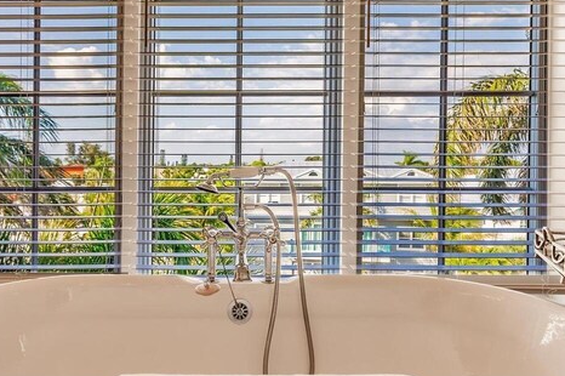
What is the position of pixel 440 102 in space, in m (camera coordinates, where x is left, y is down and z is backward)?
(-0.62, -0.34, -1.79)

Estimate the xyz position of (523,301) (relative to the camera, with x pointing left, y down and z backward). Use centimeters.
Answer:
(-73, 34, -143)

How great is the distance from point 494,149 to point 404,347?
0.84 meters

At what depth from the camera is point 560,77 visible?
5.82 ft

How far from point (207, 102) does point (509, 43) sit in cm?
121

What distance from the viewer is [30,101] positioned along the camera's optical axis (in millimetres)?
1720

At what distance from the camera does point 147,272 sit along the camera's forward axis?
70.6 inches

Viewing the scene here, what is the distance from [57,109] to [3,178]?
347 mm

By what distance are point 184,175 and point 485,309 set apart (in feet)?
3.76

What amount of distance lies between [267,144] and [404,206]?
0.58 metres

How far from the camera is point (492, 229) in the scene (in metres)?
1.76

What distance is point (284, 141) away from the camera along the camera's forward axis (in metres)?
1.75

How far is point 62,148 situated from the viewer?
1.73 meters

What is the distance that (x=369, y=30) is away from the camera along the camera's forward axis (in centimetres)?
168

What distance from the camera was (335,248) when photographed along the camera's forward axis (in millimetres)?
1797

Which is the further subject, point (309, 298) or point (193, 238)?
point (193, 238)

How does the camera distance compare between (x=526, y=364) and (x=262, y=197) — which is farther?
(x=262, y=197)

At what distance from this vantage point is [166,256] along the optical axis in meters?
1.72

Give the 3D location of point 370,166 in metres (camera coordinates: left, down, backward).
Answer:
(-0.33, -0.08, -1.73)

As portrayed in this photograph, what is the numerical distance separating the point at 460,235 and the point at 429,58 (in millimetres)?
705
